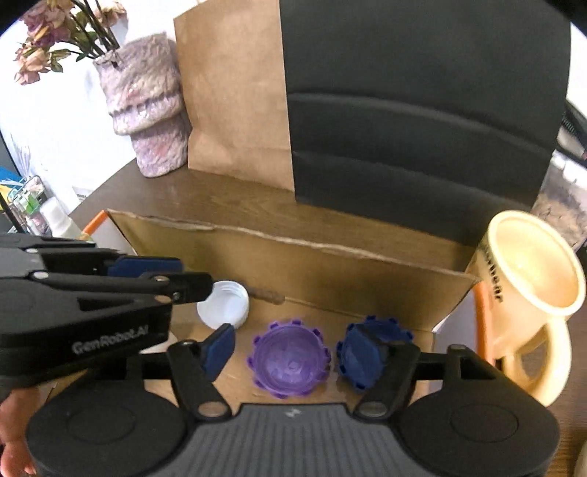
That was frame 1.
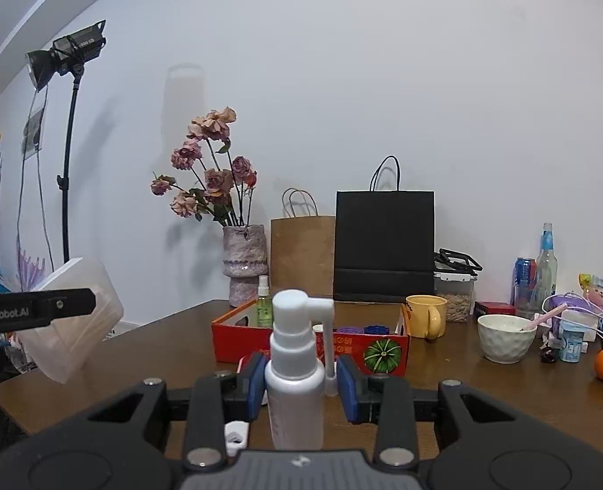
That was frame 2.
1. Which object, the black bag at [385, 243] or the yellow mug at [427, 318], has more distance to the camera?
Comparing how far the black bag at [385, 243] and the yellow mug at [427, 318] are from the camera, the farther is the black bag.
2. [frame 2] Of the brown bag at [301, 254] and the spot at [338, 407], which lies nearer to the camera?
Of the two, the brown bag at [301, 254] and the spot at [338, 407], the one nearest the camera is the spot at [338, 407].
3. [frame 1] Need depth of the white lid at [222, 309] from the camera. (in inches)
The camera's distance to the white lid at [222, 309] comes out to 8.0 in.
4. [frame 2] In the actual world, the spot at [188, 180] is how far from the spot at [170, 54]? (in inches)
The distance separating the spot at [188, 180] and the spot at [170, 54] is roughly 23.9 in.
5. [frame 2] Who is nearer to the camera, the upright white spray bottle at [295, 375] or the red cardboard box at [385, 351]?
Looking at the upright white spray bottle at [295, 375] and the red cardboard box at [385, 351], what sits nearer the lens is the upright white spray bottle.
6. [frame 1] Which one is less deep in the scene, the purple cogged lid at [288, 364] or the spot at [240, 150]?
Between the spot at [240, 150] and the purple cogged lid at [288, 364], the nearer to the camera turns out to be the purple cogged lid at [288, 364].
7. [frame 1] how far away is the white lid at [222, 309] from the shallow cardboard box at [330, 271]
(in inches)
The distance of the shallow cardboard box at [330, 271] from the white lid at [222, 309] is about 3.4 in.
